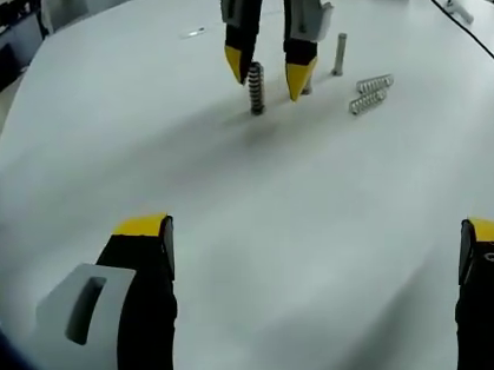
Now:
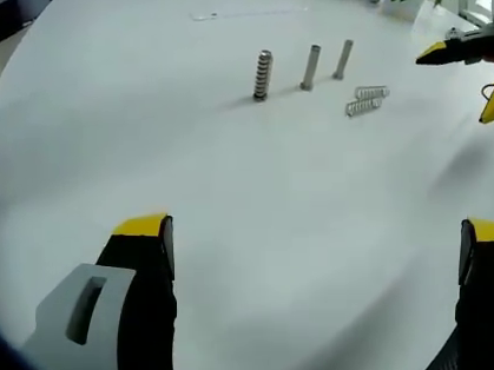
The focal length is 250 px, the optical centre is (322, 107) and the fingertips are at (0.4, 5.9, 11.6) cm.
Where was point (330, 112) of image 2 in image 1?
[334, 113]
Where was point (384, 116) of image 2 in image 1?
[391, 108]
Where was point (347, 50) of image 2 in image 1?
[341, 44]
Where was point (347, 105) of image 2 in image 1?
[350, 103]
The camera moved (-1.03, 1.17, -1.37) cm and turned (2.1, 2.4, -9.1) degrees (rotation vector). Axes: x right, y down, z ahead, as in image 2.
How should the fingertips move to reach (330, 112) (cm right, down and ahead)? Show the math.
Same point in image 1: (334, 113)
Lens distortion: small
Without the rotation = (334, 113) rotated by (-2.1, -2.4, 9.1) degrees = (322, 123)
Shift in y = 123 - 112 = 11 px
Pixels from centre = 123 - 107 = 16 px
Depth = (focal length * move down - pixels from centre * move ahead) / shift = (250 * 1.17 - 16 * (-1.37)) / 11 = (292.5 - (-21.92)) / 11 = 314.42 / 11 = 28.6 cm
Right of the camera = (x - centre x) * depth / focal length = (330 - 322) * 28.6 / 250 = 0.9 cm
Down from the camera = (y - centre y) * depth / focal length = (112 - 107) * 28.6 / 250 = 0.6 cm
Offset = (right, down, depth) - fingertips = (0.9, 0.6, 28.6) - (0.4, 5.9, 11.6) = (0.5, -5.3, 17.0) cm
If I closed now, would that point be between the fingertips? no
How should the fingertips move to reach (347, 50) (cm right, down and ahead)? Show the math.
Same point in image 1: (341, 44)
Lens distortion: small
Without the rotation = (341, 44) rotated by (-2.1, -2.4, 9.1) degrees = (339, 57)
Shift in x = 339 - 347 = -8 px, too small to triangulate
Depth by eye ≈ 33.2 cm
Right of the camera ≈ 3.4 cm
Down from the camera ≈ -7.8 cm
Offset = (right, down, depth) - fingertips = (3.4, -7.8, 33.2) - (0.4, 5.9, 11.6) = (3.0, -13.7, 21.6) cm
If I closed now, would that point be between the fingertips? no
